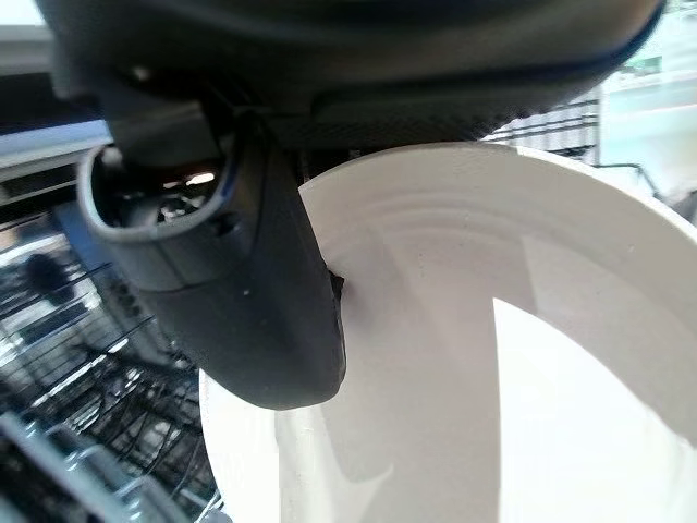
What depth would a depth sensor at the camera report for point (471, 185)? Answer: around 9.7 centimetres
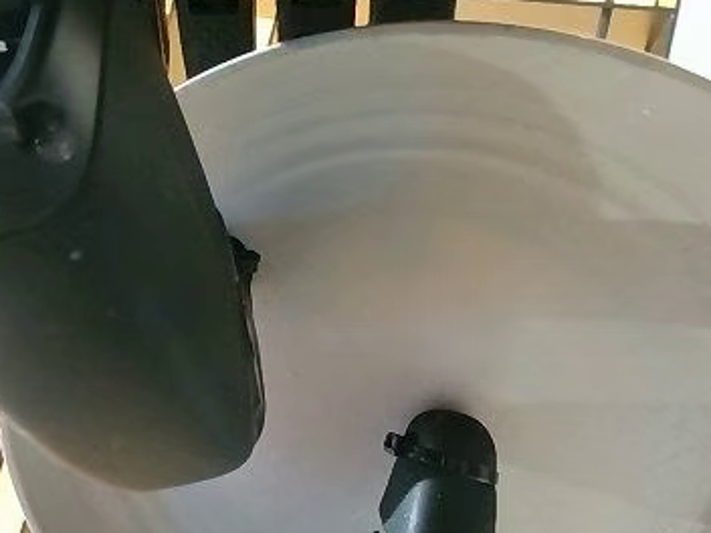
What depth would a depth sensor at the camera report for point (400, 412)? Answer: around 13.2 centimetres
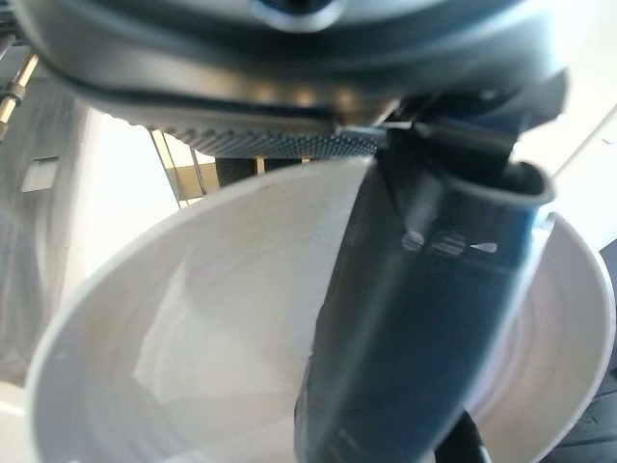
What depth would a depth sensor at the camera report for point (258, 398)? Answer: around 13.3 centimetres
